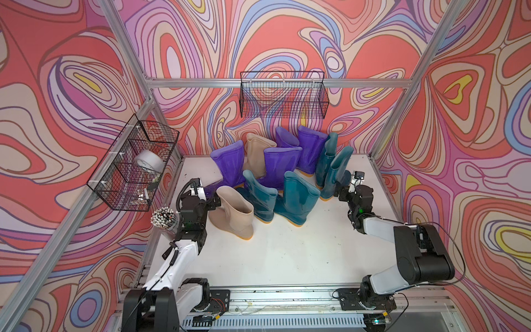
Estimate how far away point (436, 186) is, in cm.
79.5
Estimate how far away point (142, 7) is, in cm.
71.5
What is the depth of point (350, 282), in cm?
80.7
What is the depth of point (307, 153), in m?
1.009
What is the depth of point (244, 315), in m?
0.722
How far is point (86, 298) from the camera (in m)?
0.621
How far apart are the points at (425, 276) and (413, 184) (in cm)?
60.1
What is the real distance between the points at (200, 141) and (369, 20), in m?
0.963
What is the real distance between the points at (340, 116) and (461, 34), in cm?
49.9
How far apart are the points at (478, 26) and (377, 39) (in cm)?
29.1
